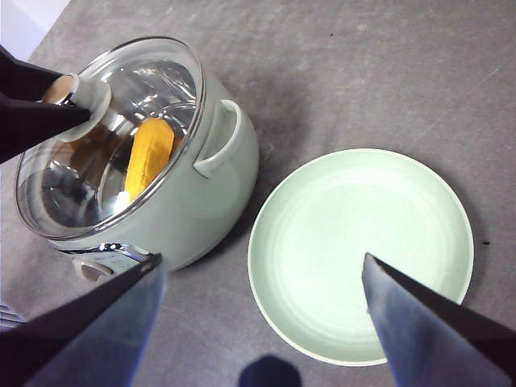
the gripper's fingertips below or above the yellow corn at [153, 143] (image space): below
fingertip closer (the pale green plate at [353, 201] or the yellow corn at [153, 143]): pale green plate
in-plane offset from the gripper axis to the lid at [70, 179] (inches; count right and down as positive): [-9.0, 2.7]
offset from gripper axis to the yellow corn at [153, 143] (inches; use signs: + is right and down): [-5.0, 1.1]
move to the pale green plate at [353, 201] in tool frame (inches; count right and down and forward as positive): [3.6, 2.7, 8.8]
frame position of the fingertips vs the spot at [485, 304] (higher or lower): higher
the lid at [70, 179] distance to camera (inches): 17.0
